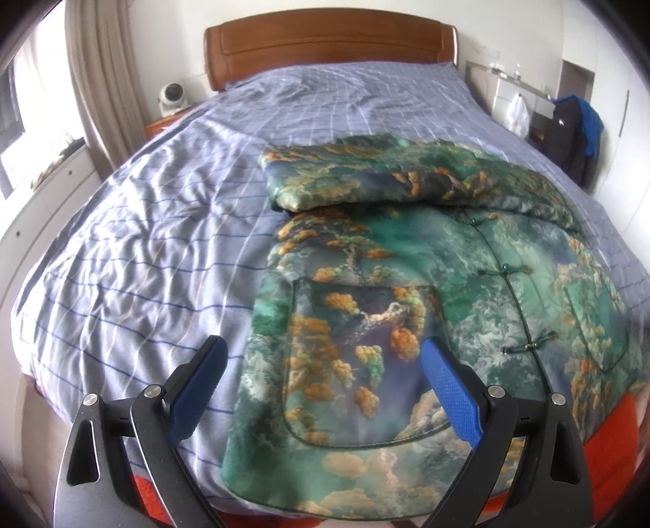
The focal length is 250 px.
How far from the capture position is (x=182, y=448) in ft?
0.491

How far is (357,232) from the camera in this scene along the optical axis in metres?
0.282

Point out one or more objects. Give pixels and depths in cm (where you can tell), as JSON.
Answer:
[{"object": "patch pocket", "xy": [361, 361], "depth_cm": 18.4}, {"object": "green padded jacket", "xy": [427, 293], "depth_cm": 21.8}, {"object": "thick band", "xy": [389, 178]}, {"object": "bed", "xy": [154, 252], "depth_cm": 29.9}]

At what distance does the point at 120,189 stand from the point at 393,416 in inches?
28.16

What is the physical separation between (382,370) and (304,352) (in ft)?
0.204

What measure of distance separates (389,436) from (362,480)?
3.9cm

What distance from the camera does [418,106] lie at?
81.6 cm

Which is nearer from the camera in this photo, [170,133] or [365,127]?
[365,127]

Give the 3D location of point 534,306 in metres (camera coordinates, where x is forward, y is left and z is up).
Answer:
(0.196, -0.228, -0.040)

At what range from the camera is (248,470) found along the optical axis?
0.127 m

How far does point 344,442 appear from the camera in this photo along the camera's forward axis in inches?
5.67

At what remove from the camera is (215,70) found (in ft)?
4.096

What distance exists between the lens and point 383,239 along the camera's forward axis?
27.5cm

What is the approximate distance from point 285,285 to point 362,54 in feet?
5.809

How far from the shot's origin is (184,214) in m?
0.352

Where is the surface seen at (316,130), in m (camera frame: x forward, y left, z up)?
(0.569, 0.015, 0.353)

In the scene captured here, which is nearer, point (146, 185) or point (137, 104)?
point (146, 185)

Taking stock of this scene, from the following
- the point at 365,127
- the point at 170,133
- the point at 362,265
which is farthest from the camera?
the point at 170,133
